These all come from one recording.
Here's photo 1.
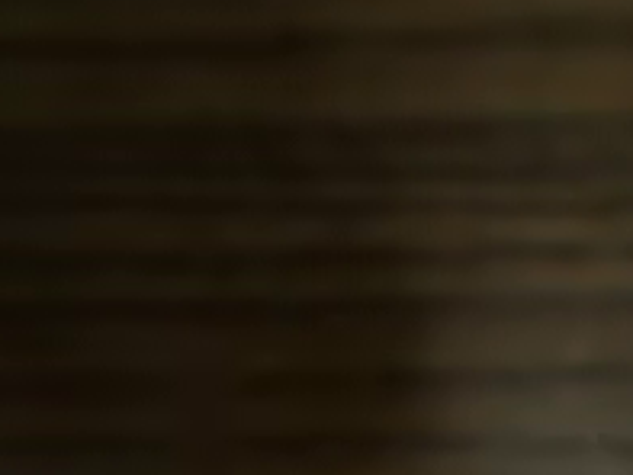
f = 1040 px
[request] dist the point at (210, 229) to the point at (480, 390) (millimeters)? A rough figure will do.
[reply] 43 mm
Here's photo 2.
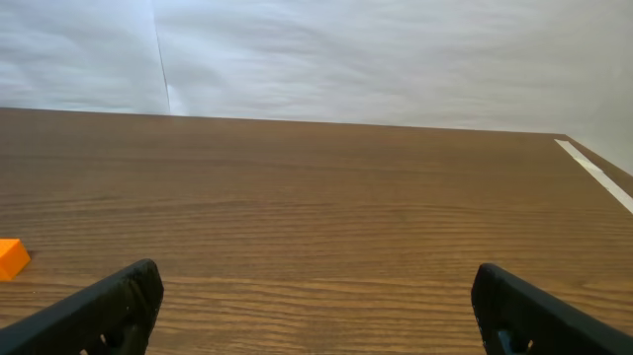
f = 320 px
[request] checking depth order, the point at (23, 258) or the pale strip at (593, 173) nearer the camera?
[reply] the point at (23, 258)
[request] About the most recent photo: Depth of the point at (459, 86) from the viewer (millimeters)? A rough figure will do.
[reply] 603 mm
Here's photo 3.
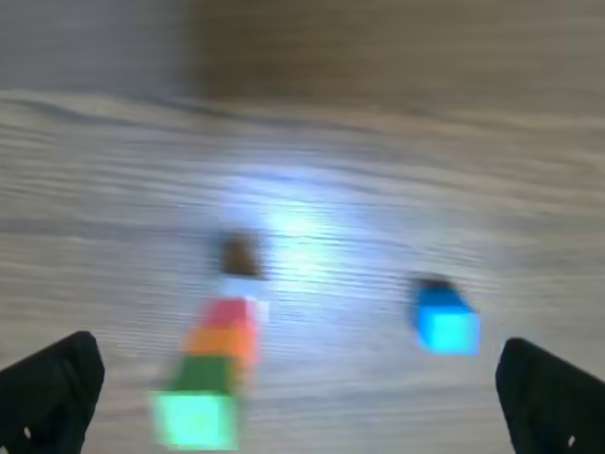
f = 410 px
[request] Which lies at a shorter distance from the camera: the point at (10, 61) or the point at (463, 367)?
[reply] the point at (10, 61)
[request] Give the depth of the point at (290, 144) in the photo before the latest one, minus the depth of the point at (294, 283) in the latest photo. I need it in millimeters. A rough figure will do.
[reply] 299 mm
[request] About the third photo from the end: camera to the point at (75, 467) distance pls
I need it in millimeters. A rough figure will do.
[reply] 138 mm
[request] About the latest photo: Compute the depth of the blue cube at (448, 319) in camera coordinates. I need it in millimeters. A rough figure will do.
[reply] 228 mm
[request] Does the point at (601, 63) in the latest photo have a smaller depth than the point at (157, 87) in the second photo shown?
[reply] yes
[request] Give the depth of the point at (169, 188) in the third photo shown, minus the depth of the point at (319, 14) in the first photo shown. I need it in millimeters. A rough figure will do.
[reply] 100 mm
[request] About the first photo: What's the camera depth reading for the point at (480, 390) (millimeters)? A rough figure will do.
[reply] 145 mm
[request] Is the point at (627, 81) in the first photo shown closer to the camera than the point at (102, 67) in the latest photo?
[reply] yes
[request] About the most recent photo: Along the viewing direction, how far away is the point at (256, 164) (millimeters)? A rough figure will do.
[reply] 233 mm
